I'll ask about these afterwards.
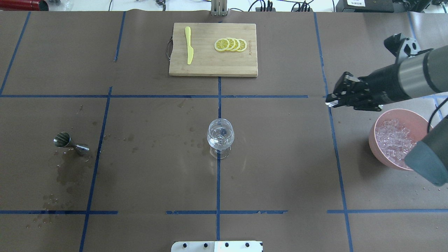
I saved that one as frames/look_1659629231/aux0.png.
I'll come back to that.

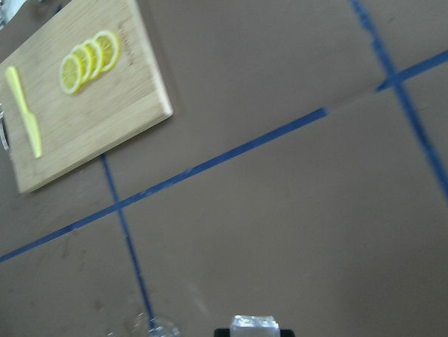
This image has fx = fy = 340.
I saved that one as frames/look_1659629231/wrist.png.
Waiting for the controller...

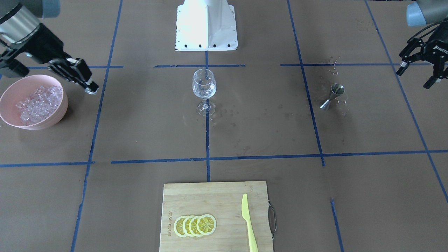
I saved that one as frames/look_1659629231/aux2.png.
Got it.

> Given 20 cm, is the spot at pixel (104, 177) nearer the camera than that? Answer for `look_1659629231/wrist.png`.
No
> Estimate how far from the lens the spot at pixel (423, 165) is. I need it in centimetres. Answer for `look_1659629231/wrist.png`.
Somewhere near 33 cm.
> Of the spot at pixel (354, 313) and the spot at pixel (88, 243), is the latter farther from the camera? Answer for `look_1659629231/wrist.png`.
Yes
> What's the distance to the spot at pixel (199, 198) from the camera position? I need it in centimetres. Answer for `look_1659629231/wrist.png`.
44 cm, roughly.
